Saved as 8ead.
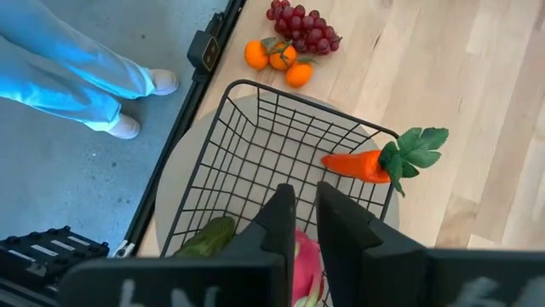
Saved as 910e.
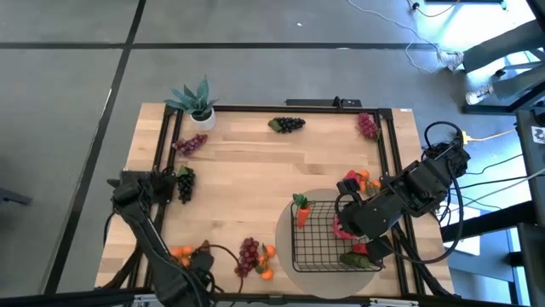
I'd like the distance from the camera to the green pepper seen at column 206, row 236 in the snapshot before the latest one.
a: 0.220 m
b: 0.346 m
b: 0.346 m
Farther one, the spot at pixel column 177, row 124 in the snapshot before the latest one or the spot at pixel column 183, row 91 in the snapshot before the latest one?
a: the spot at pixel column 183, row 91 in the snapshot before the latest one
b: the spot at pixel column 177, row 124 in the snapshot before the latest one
a: the spot at pixel column 183, row 91 in the snapshot before the latest one
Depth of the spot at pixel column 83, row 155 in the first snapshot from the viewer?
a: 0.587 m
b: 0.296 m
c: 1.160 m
c: 1.160 m
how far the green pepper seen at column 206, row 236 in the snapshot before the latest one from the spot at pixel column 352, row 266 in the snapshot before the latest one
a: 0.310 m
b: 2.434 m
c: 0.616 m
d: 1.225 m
a: 0.310 m
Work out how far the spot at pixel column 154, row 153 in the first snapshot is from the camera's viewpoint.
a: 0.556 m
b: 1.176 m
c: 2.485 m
b: 1.176 m
